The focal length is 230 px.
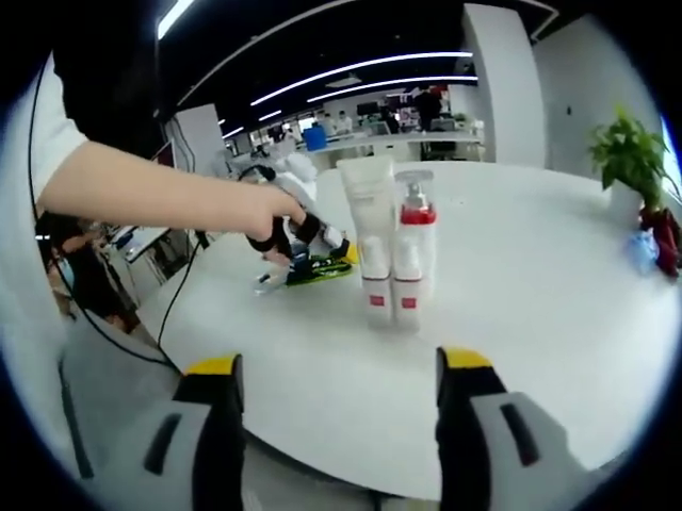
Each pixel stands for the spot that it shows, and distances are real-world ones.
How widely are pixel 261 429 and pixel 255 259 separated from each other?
1.232 feet

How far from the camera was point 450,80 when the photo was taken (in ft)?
11.825

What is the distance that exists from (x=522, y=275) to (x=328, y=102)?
5997mm

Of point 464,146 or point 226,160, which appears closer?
point 464,146

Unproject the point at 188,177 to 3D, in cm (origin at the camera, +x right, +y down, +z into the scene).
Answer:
(-14.6, -7.5, 17.2)

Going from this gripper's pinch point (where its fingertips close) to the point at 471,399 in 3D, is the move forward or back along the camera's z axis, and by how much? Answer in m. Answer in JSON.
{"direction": "back", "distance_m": 0.071}

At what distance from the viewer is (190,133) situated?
10.760 feet

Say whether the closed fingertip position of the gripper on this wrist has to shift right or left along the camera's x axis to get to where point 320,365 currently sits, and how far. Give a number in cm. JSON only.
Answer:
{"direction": "left", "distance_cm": 3.3}

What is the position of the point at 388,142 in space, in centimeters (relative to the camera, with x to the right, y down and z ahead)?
(52.5, -119.6, 212.9)

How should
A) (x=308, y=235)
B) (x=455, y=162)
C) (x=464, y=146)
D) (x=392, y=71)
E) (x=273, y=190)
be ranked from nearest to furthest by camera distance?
(x=273, y=190) < (x=308, y=235) < (x=455, y=162) < (x=464, y=146) < (x=392, y=71)

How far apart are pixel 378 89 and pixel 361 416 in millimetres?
6034

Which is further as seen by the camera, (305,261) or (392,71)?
(392,71)

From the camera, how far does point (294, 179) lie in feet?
0.907

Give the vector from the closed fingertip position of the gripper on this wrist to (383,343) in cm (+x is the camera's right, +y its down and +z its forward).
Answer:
(3.9, 4.7, 11.1)

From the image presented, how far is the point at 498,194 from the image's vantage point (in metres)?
0.515

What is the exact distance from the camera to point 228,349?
27.1 cm

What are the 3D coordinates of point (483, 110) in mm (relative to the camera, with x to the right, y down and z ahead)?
(1765, -1768, 1879)

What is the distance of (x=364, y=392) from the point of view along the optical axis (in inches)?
7.54

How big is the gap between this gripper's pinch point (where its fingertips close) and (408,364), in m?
0.117

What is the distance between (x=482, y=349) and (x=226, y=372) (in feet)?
0.788

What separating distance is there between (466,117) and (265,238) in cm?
521.0

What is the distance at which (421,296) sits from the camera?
0.210 m

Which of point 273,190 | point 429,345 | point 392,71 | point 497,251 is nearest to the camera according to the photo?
point 429,345

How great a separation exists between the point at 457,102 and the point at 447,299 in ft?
19.137

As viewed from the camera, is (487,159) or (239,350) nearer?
(239,350)

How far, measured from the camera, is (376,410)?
172mm

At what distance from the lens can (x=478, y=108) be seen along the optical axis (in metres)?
3.699
